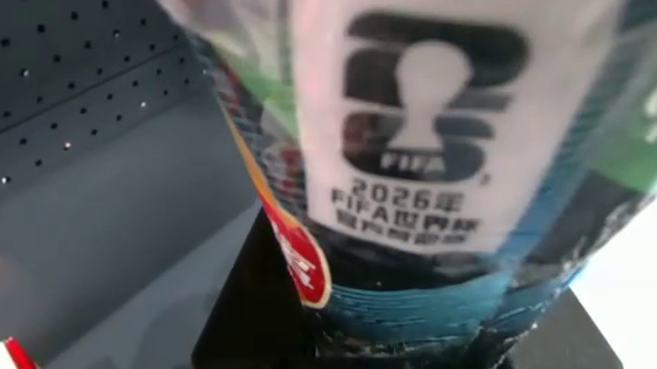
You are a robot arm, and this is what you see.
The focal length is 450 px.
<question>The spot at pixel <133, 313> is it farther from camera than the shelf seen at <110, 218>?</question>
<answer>nope</answer>
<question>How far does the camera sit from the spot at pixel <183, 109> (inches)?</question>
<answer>I'd estimate 17.1 inches.</answer>
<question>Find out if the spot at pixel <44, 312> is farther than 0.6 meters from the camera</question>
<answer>nope</answer>
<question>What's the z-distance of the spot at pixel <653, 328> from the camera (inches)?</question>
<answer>15.8 inches from the camera.</answer>
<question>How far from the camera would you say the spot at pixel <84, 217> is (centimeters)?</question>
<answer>The spot at pixel <84, 217> sits about 34.0 centimeters away.</answer>
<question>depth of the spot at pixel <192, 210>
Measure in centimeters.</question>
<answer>35.0 centimeters or so.</answer>
